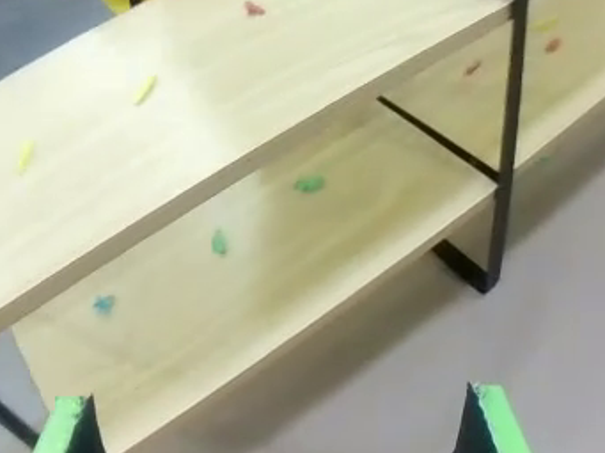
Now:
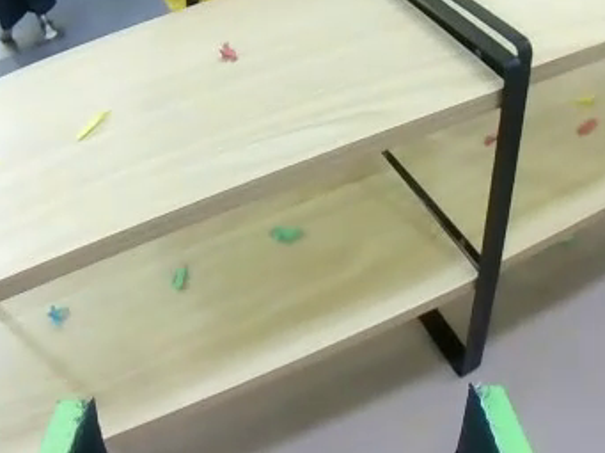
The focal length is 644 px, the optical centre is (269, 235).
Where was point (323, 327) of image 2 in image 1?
[372, 258]
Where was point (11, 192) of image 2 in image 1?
[80, 164]
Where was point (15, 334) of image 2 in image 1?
[64, 333]
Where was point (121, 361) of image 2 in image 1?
[184, 333]
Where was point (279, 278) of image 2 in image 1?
[316, 224]
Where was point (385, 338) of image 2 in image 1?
[406, 274]
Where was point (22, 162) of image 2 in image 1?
[79, 136]
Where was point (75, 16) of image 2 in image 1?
out of view
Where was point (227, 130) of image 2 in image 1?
[283, 71]
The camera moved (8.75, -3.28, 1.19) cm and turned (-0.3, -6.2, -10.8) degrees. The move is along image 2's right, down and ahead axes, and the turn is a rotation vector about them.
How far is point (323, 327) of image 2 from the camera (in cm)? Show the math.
In image 1: (372, 258)
Lens distortion: small
Corrected for the turn = (372, 258) rotated by (0.3, 6.2, 10.8) degrees = (439, 281)
Shift in x = 439 − 323 = 116 px
Pixels from centre = 439 − 269 = 170 px
Depth = (focal length × move right − pixels from centre × move ahead) ÷ shift = (644 × 8.75 − 170 × 1.19) ÷ 116 = (5635 − 202.3) ÷ 116 = 5432.7 ÷ 116 = 46.8 cm
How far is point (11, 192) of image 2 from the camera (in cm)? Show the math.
In image 1: (80, 164)
Lens distortion: too large to triangulate
Depth ≈ 34.5 cm
